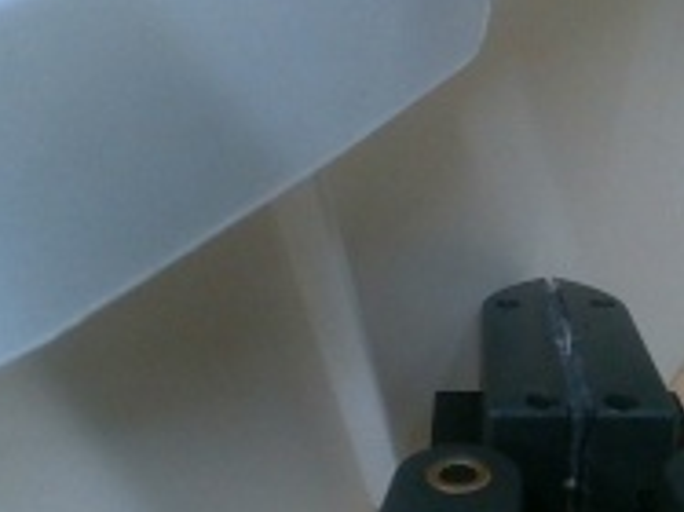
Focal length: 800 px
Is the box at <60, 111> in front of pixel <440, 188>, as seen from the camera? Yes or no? yes
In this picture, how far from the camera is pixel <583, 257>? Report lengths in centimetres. approx. 11.5 cm
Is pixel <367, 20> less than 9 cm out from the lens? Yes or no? yes
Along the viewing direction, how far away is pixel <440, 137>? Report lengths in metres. approx. 0.081 m
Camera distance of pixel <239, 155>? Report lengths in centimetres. approx. 6.0 cm
